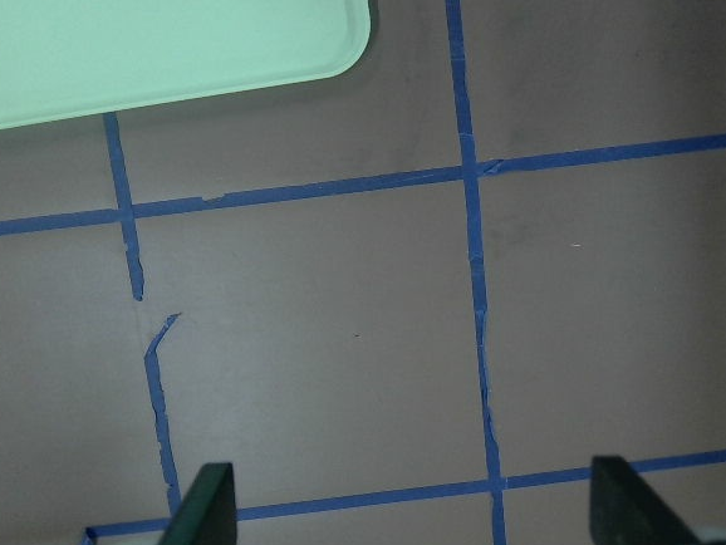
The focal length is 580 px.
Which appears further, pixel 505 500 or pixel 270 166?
pixel 505 500

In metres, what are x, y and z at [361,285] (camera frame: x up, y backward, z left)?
(-0.010, -0.422, 0.001)

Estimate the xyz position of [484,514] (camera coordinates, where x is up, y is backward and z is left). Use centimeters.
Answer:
(-18.6, -45.1, -9.3)

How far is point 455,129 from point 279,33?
0.137 m

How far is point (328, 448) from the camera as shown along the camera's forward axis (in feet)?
1.443

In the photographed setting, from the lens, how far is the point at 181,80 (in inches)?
15.57

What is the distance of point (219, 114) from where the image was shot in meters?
0.403

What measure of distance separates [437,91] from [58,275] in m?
0.299

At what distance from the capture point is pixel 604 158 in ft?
1.352

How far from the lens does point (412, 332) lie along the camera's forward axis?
428 millimetres

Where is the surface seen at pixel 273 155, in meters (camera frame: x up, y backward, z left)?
(0.082, -0.407, 0.063)

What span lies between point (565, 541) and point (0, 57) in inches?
21.29

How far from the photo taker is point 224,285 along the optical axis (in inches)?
16.55

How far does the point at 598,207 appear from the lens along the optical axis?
1.368 feet

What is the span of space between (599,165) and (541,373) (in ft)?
0.516

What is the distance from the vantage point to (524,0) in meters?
0.395

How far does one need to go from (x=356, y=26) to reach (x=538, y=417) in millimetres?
311

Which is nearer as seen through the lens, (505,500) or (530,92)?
(530,92)

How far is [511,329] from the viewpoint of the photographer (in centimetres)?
42.9

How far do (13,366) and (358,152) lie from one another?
0.295 meters
